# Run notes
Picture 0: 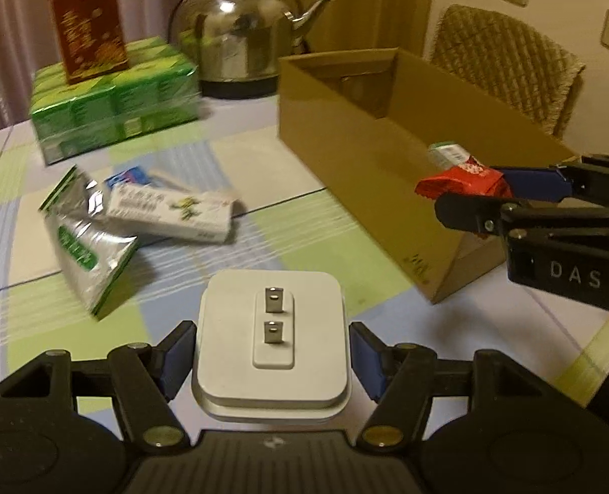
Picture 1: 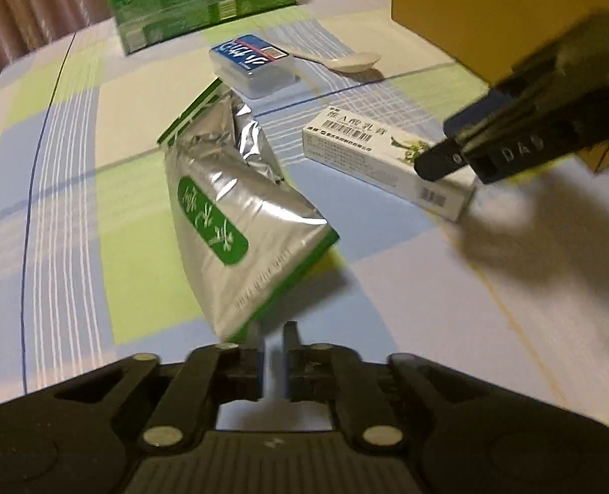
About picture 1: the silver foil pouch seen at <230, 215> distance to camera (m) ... 0.19
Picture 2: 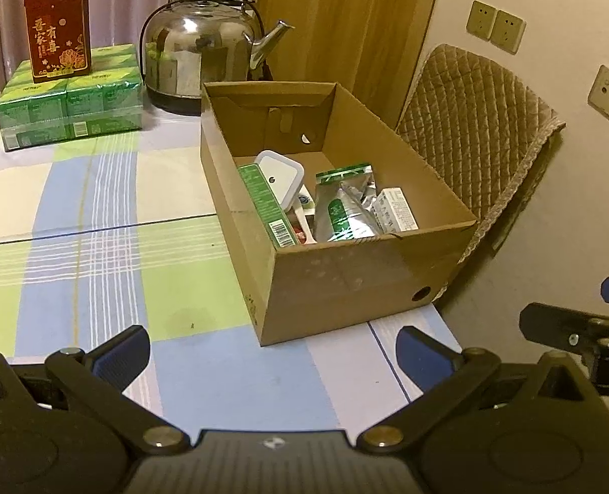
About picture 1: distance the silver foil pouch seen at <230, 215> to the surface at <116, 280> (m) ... 0.10
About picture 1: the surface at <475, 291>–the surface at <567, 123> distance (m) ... 0.12
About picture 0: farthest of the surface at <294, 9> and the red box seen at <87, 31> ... surface at <294, 9>
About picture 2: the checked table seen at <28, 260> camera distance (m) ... 0.36
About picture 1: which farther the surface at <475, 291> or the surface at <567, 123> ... surface at <475, 291>
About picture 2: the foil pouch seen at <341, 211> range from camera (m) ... 0.42
